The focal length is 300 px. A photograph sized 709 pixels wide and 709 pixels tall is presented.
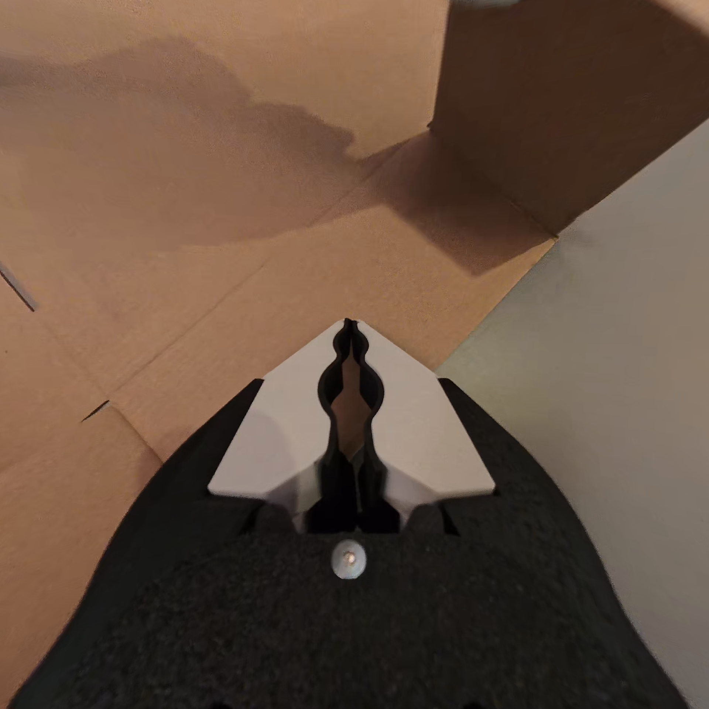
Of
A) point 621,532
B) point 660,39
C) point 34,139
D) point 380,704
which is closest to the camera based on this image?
point 380,704

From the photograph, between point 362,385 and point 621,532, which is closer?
point 362,385

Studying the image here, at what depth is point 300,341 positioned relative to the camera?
0.15 meters

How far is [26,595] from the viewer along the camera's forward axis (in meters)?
0.13

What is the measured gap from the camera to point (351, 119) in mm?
180

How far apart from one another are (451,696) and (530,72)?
0.17 m

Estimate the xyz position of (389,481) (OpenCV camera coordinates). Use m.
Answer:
(0.008, 0.030, 0.069)

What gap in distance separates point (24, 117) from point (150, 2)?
0.11 metres

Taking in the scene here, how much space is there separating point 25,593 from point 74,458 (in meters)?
0.06

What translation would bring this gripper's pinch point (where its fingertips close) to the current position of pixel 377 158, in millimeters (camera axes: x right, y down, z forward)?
(14, -100, 23)

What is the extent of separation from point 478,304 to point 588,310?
0.06 metres

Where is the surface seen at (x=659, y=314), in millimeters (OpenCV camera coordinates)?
(164, -22, 160)

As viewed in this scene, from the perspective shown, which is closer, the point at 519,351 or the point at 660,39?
the point at 660,39

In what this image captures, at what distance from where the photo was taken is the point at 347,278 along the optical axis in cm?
16.0

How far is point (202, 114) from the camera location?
178 mm

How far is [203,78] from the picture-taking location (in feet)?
0.60

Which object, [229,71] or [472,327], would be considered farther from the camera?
[229,71]

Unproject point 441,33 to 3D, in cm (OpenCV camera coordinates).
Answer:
(5.6, -20.9, 19.3)

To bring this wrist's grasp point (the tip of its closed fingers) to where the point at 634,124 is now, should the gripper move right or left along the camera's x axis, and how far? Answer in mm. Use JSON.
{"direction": "right", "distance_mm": 96}

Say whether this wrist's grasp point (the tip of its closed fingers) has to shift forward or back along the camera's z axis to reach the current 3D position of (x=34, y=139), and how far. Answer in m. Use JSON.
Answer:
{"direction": "forward", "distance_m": 0.020}

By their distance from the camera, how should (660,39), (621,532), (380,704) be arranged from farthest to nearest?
(621,532) → (660,39) → (380,704)

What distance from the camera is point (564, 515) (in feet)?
0.20

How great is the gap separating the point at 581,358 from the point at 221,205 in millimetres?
211

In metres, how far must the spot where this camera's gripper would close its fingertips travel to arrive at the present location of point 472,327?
0.06

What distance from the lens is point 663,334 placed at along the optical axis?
0.518 ft

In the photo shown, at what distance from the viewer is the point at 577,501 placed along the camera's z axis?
0.14m

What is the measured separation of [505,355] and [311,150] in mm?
160
